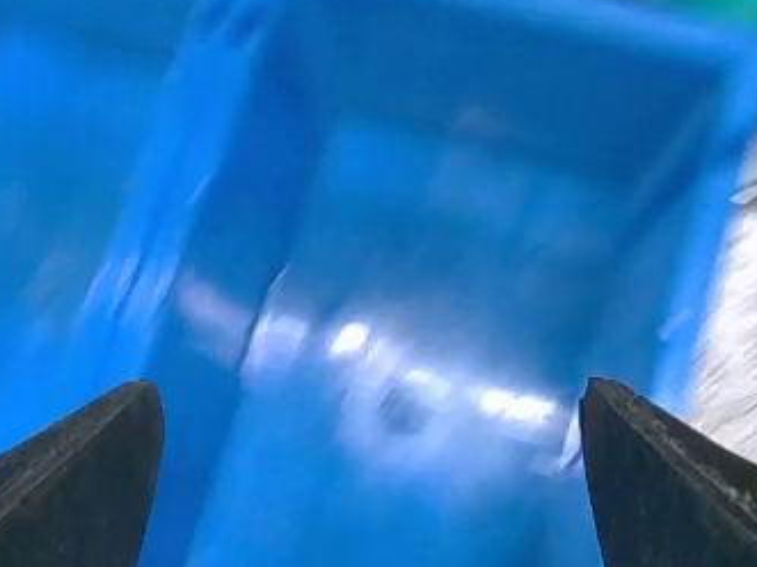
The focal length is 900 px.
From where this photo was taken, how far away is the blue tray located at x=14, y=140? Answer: 37.3 centimetres
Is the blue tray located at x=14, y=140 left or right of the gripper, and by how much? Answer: Left: 15.1 centimetres
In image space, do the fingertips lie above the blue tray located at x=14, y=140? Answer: No
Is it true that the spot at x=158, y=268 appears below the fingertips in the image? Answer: No
